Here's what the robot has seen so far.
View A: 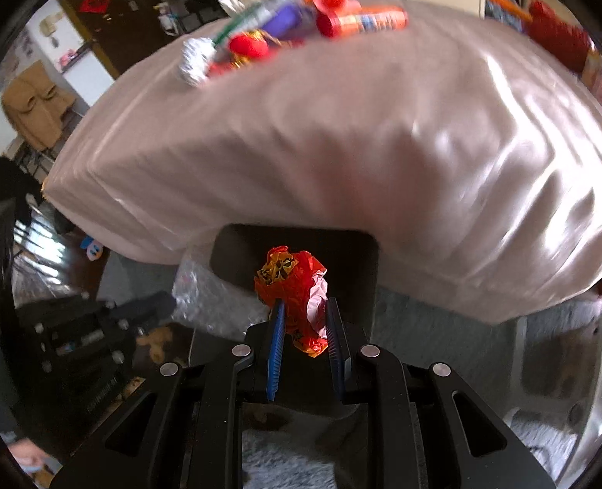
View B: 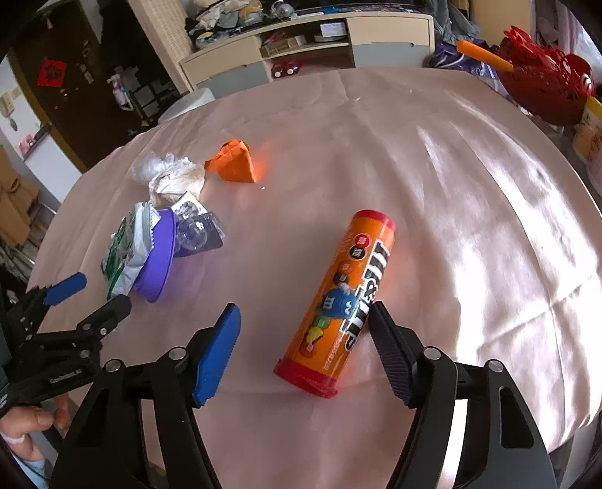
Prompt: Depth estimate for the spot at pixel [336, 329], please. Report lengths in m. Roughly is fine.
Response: ~0.10 m

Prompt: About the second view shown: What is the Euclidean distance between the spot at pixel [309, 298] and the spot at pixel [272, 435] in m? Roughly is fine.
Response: ~0.08 m

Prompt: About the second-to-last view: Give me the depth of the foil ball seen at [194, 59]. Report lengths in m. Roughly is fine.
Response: ~0.13 m

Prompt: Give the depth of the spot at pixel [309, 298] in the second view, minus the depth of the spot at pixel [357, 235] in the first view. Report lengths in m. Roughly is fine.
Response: -0.10 m

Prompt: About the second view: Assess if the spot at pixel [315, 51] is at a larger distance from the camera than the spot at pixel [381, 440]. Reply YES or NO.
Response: YES

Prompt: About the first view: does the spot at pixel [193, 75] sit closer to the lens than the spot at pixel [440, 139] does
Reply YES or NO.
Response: NO

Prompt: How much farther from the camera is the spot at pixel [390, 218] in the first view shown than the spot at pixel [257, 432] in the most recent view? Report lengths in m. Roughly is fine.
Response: 0.06 m

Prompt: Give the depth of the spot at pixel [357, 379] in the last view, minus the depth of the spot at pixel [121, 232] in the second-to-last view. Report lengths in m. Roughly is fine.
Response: -0.24 m

